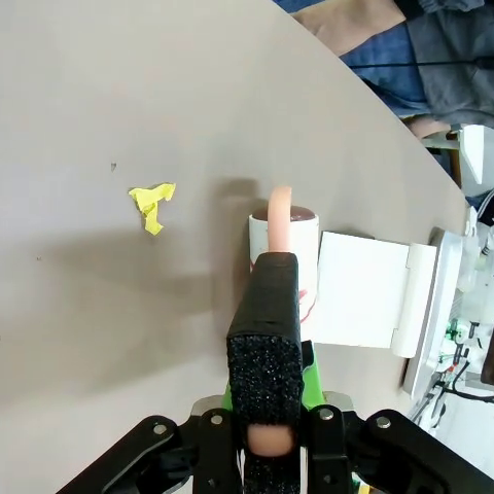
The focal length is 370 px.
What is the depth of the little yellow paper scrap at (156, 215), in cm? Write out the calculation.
Real size ≈ 2.4 cm
Opposite edges: (152, 187), (159, 232)
Size in pixels = √((159 − 152)² + (232 − 187)²) = 46 px
Depth = focal length × real size / size in pixels = 370 × 2.4 / 46 = 19.3 cm
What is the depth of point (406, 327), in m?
0.327
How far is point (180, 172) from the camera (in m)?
0.204
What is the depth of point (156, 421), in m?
0.099
